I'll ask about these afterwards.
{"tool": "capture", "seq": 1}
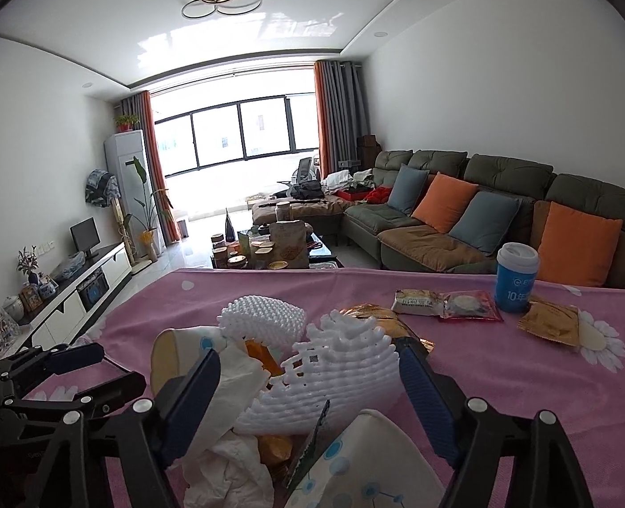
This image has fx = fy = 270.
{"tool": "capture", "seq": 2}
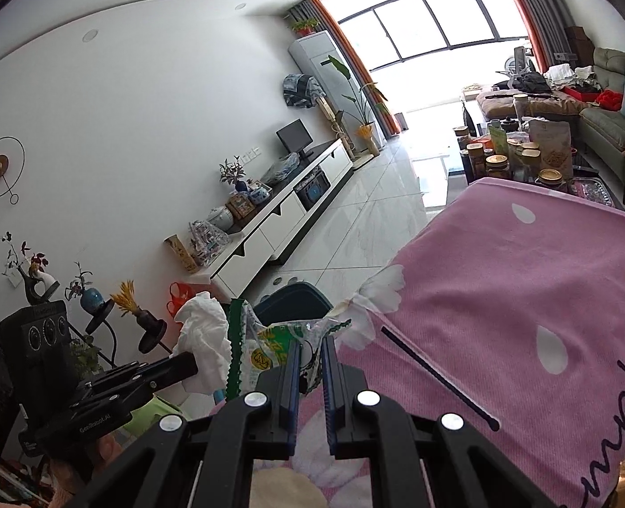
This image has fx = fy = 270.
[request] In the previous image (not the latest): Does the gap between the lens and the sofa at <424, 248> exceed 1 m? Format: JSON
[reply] {"estimate": true}
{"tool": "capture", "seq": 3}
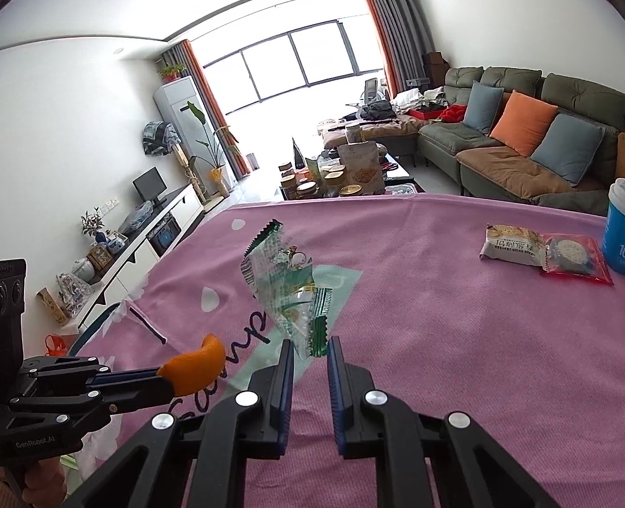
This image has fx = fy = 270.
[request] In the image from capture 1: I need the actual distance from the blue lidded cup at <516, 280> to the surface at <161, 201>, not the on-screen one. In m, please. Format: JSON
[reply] {"estimate_m": 3.81}
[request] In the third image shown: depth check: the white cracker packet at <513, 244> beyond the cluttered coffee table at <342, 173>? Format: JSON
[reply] {"estimate": false}
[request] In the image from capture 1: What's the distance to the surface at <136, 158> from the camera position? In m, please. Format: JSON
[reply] {"estimate_m": 2.66}
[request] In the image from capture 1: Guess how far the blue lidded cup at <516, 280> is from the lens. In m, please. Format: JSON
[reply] {"estimate_m": 0.25}
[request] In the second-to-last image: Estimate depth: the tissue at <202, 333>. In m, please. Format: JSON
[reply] {"estimate_m": 0.18}
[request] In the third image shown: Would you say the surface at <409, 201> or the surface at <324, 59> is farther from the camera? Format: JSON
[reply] {"estimate": "surface at <324, 59>"}
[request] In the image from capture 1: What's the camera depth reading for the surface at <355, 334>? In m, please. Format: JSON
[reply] {"estimate_m": 0.15}
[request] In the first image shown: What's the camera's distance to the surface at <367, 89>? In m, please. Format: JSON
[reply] {"estimate_m": 3.31}
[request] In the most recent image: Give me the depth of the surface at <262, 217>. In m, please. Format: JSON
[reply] {"estimate_m": 0.39}
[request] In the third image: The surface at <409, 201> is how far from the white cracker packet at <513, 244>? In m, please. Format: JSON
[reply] {"estimate_m": 0.13}
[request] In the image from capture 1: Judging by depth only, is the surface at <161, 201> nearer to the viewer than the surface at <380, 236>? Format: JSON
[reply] {"estimate": false}
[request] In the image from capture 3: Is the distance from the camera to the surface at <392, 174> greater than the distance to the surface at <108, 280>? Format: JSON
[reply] {"estimate": false}
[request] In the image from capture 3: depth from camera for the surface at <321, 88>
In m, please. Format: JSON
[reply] {"estimate_m": 4.22}
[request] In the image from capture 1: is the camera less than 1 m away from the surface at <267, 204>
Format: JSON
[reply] {"estimate": false}
